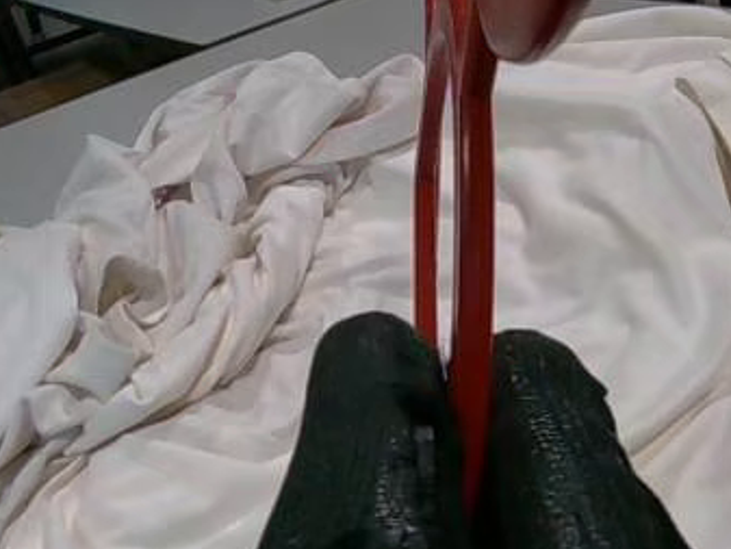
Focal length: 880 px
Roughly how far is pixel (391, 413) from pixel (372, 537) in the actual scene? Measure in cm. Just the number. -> 1.3
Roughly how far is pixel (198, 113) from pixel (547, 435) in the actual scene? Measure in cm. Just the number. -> 48.0
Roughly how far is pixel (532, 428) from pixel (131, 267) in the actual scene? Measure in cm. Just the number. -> 30.0
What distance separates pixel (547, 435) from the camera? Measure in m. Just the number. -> 0.071
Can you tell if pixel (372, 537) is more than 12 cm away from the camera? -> no
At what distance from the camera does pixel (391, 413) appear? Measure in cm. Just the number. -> 7.1
